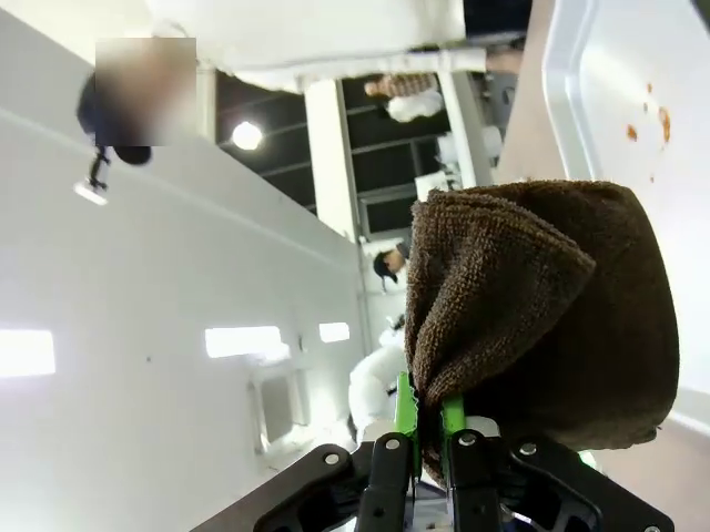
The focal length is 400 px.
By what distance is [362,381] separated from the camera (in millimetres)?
1110

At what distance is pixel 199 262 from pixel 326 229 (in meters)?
2.97

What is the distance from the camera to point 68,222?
161.9 cm

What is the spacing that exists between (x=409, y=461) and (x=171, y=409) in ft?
7.83

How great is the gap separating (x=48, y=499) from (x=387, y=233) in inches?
250.08

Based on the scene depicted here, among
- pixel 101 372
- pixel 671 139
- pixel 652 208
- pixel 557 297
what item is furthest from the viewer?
pixel 101 372

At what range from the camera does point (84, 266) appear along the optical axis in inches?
66.92

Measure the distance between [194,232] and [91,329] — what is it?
116.4 centimetres

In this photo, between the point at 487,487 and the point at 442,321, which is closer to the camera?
the point at 487,487

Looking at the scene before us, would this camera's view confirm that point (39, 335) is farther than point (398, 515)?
Yes

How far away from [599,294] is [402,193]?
7047 mm

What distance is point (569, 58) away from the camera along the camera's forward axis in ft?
1.11

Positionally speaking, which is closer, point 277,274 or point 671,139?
point 671,139

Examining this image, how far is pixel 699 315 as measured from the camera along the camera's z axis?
0.665 ft

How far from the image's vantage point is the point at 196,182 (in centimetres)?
279.1

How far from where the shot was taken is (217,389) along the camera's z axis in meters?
2.60

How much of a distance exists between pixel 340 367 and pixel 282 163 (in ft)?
11.54

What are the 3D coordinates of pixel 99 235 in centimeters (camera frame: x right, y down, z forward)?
(-129.4, -22.3, 181.8)

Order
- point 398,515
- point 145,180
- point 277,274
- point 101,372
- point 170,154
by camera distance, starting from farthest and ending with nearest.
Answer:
point 277,274, point 170,154, point 145,180, point 101,372, point 398,515

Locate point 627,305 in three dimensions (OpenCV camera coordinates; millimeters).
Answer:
(95, 9, 116)

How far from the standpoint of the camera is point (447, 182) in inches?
212.07

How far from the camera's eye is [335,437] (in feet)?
14.22

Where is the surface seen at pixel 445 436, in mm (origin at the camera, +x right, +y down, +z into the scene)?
(28, 45, 108)
